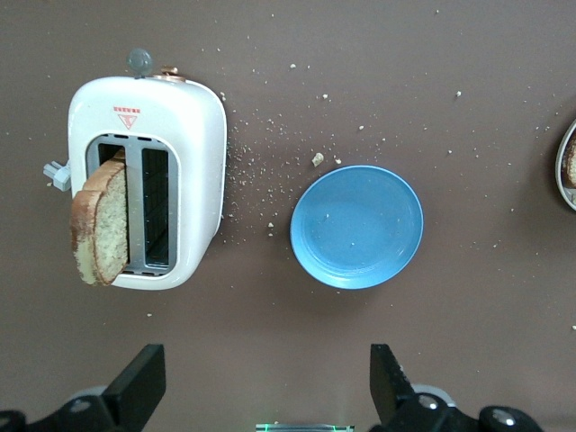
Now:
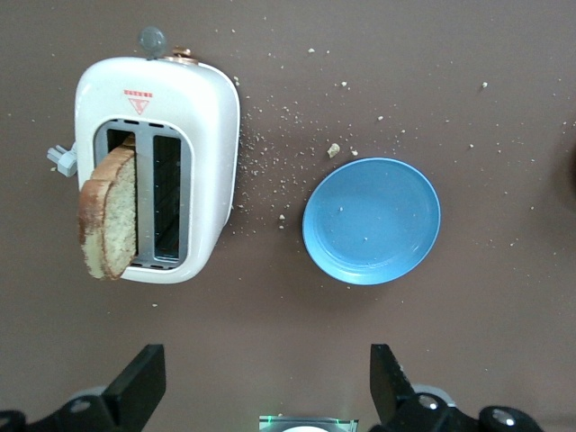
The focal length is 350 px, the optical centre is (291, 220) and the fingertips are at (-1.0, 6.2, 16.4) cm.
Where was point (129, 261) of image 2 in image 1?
[120, 269]
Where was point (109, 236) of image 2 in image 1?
[100, 243]
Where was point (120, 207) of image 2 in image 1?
[111, 216]
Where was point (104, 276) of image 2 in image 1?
[96, 282]
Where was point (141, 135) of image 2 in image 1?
[131, 148]
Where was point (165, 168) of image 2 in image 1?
[155, 180]
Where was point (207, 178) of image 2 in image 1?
[193, 188]
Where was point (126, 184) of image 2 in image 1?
[117, 194]
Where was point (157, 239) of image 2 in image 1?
[149, 247]
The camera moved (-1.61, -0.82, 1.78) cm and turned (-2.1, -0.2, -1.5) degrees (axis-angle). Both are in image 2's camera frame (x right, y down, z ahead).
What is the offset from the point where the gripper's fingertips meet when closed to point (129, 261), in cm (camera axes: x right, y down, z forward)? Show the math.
Match in image 1: (120, 269)
Lens distortion: small
With the camera's turn undone = (120, 269) rotated by (2.1, 0.2, 1.5) degrees = (121, 251)
Shift in y = 251 − 261 = -10 px
Pixels from centre = 251 − 220 = 31 px
Depth = (focal length × move down − pixels from centre × move ahead) ÷ shift = (350 × (-0.82) − 31 × 1.78) ÷ (-10) = (-287 − 55.18) ÷ (-10) = -342.18 ÷ (-10) = 34.2 cm
Right of the camera ≈ -16.0 cm
Down from the camera ≈ 4.1 cm
Offset = (right, down, depth) − fingertips = (-16.0, 4.1, 34.2) − (-1.0, 6.2, 16.4) = (-15.0, -2.1, 17.8) cm
Is that point where the fingertips would close? no
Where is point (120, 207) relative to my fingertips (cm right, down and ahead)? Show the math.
Match in image 1: (111, 216)
Lens distortion: small
With the camera's turn undone = (111, 216) rotated by (2.1, 0.2, 1.5) degrees = (113, 198)
Shift in y = 198 − 207 = -9 px, too small to triangulate
Estimated depth ≈ 30.7 cm
Right of the camera = (x − centre x) × depth ÷ focal length = (120 − 291) × 30.7 ÷ 350 = -15.0 cm
Down from the camera = (y − centre y) × depth ÷ focal length = (207 − 220) × 30.7 ÷ 350 = -1.1 cm
Offset = (right, down, depth) − fingertips = (-15.0, -1.1, 30.7) − (-1.0, 6.2, 16.4) = (-14.0, -7.3, 14.3) cm
Is that point where the fingertips would close? no
